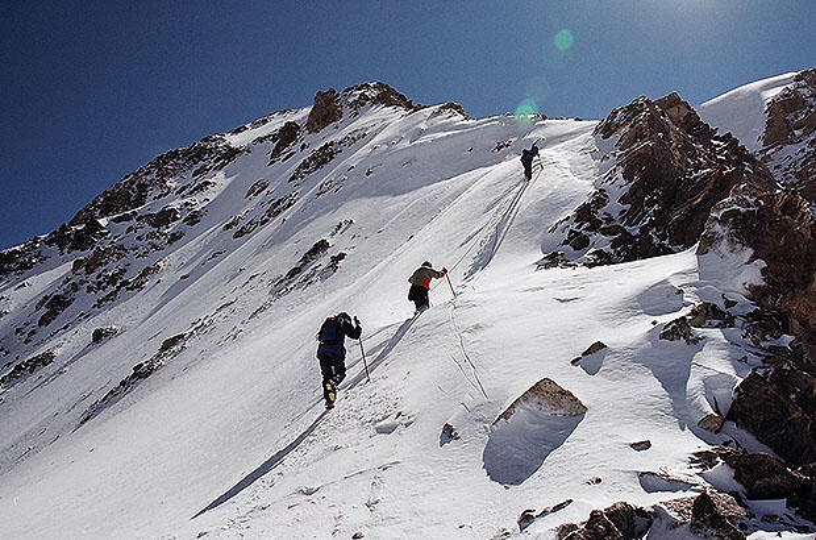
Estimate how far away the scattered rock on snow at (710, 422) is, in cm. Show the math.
Edges: (699, 419), (721, 428)
True size ≈ 23.4 cm
Size in the image = √((721 − 699)² + (428 − 419)²) = 24 px
Focal length ≈ 450 px
Distance = focal length × true size / size in the image = 450 × 23.4 / 24 = 438.8 cm
